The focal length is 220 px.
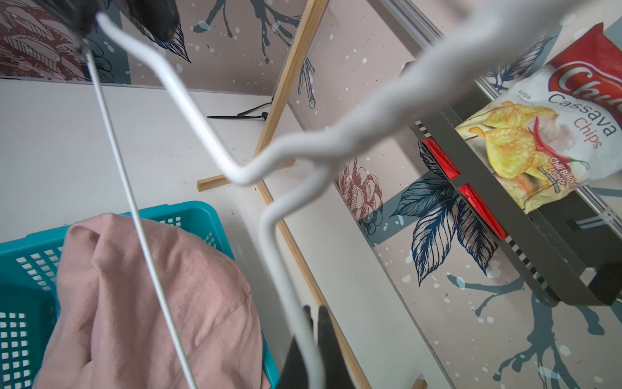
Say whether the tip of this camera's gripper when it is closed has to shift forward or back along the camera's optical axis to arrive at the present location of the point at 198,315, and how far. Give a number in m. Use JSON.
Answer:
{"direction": "forward", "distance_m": 0.127}

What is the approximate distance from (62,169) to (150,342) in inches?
15.44

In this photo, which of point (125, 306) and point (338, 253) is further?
point (338, 253)

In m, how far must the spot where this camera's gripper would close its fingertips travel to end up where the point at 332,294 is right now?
0.454

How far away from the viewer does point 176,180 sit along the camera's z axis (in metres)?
0.469

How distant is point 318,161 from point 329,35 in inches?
29.77

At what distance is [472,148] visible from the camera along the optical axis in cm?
32.8

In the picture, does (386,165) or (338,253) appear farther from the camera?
(386,165)

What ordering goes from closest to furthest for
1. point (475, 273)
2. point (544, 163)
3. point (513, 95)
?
point (544, 163) < point (513, 95) < point (475, 273)

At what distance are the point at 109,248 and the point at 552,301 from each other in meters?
0.518

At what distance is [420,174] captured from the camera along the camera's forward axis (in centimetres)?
55.8

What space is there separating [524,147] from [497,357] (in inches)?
18.99

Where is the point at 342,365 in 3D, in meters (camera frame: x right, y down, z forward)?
(0.009, 0.047, 0.064)

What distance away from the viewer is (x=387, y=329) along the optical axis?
0.535 m

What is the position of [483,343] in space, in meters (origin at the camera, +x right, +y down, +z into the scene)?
(0.411, 0.339, 0.521)

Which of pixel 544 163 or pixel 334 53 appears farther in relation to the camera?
pixel 334 53

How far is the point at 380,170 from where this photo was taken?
2.081ft

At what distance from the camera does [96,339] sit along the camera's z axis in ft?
0.526

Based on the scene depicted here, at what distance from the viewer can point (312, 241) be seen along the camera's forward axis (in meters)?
0.558

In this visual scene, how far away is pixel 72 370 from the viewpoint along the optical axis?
184mm

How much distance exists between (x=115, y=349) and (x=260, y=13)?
2.378 feet

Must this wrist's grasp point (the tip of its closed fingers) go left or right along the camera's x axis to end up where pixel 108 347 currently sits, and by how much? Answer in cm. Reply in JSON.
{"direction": "left", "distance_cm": 14.8}

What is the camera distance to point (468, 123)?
13.91 inches

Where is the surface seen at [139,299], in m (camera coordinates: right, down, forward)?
(-0.145, 0.084, 0.183)

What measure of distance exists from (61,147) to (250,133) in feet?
1.240

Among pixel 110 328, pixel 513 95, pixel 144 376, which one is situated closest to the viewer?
pixel 110 328

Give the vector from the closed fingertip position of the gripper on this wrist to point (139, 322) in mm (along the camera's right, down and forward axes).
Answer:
(-143, 49, 85)
